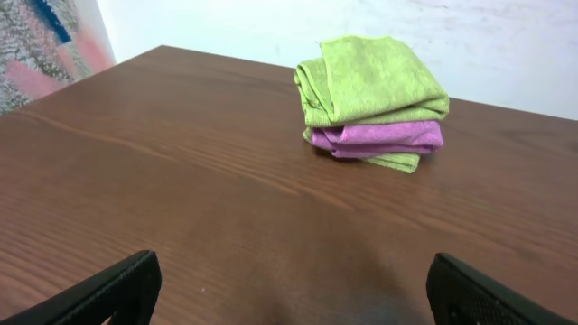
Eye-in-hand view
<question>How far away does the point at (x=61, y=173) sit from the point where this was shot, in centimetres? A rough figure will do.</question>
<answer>34 centimetres.</answer>
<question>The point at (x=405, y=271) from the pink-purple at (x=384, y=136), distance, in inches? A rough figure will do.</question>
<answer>6 inches.</answer>
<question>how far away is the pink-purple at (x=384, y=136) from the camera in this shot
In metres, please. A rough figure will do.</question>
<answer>0.32 metres.</answer>
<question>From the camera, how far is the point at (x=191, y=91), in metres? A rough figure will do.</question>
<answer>0.52 metres.</answer>
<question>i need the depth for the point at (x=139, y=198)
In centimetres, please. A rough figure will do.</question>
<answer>32 centimetres.</answer>
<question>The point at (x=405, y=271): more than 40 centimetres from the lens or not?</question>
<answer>No.</answer>
